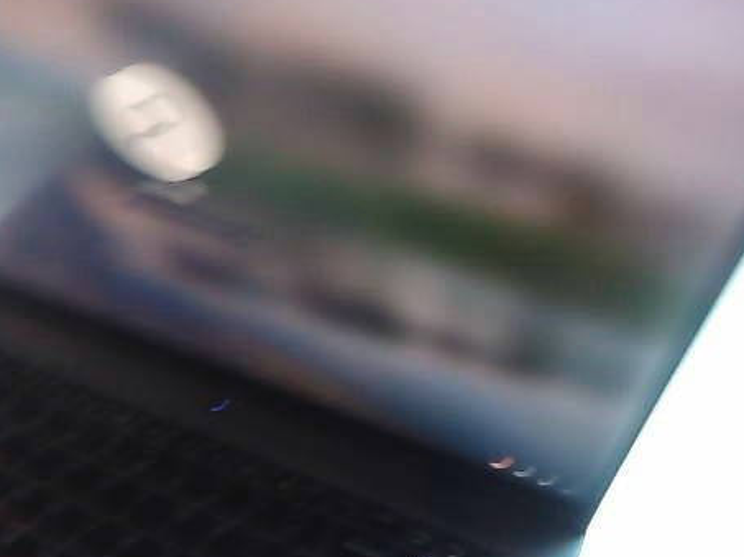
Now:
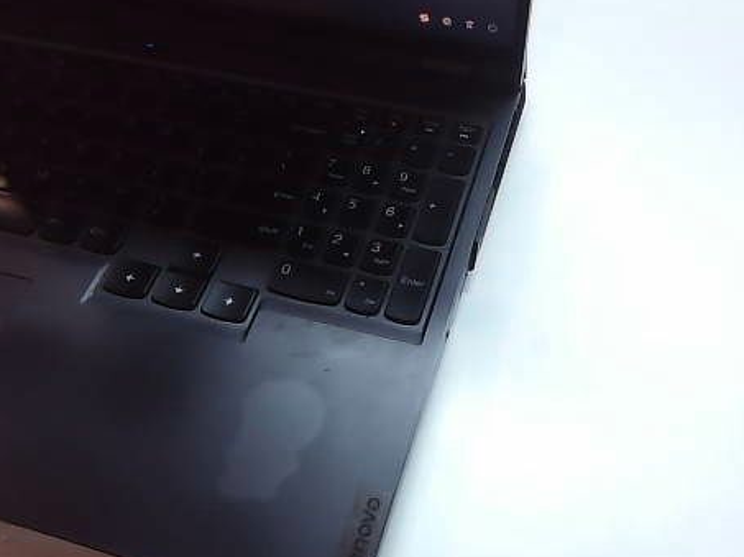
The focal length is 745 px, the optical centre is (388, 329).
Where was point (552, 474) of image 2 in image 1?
out of view
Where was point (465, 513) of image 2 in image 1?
out of view
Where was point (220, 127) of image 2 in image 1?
[274, 533]
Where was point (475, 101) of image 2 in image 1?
[537, 539]
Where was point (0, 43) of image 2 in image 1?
[63, 384]
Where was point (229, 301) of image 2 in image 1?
out of view
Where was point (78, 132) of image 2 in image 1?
[128, 518]
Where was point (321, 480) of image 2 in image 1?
out of view
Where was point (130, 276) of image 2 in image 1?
out of view
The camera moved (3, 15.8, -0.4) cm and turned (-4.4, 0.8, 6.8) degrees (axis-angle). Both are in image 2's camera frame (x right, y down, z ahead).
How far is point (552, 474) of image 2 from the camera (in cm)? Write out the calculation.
Match in image 1: out of view, so can't triangulate
Depth by eye ≈ 26.1 cm
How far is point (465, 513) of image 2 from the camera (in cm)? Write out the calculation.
Match in image 1: out of view, so can't triangulate
Depth by eye ≈ 25.5 cm
